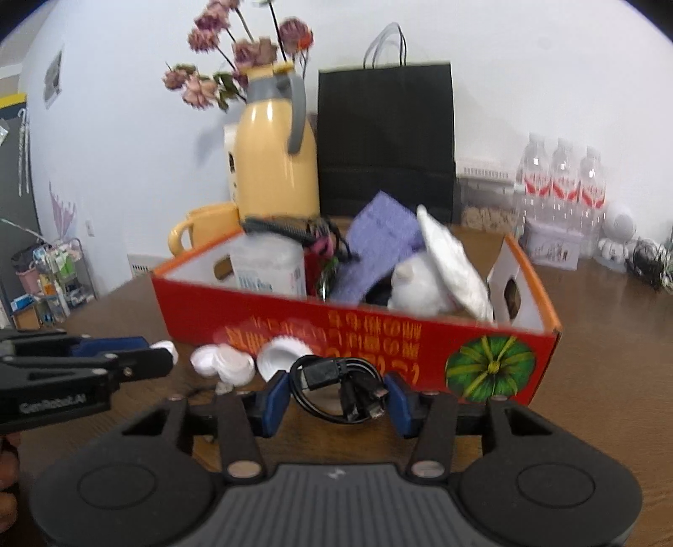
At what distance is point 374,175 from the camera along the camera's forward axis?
1.723 ft

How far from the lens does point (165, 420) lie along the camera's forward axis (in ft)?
0.249

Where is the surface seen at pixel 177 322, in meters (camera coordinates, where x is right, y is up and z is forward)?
(-0.151, -0.018, 0.267)

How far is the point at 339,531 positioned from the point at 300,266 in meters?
0.248

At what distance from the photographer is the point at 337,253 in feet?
0.922

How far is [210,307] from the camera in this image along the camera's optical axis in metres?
0.236

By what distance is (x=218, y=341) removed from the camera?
0.256m

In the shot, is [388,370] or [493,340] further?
[388,370]

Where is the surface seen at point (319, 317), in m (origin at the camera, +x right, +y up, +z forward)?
(-0.012, -0.009, 0.202)

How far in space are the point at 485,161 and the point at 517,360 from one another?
1.697ft

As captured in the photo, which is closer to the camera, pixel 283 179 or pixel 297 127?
pixel 297 127

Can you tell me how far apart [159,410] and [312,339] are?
141 millimetres

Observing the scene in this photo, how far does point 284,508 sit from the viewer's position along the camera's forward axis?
45 millimetres

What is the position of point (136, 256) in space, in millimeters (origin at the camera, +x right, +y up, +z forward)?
(-837, 197, 1096)

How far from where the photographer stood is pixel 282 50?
0.409 meters

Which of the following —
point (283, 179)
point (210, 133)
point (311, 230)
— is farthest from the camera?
point (210, 133)

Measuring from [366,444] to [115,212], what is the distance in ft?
4.559

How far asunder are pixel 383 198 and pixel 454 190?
0.258m

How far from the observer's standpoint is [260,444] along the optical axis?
180mm

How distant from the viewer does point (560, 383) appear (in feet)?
0.684

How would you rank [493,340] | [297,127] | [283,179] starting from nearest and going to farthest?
[493,340]
[297,127]
[283,179]

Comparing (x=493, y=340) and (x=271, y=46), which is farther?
(x=271, y=46)

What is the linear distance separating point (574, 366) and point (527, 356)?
12.2 cm
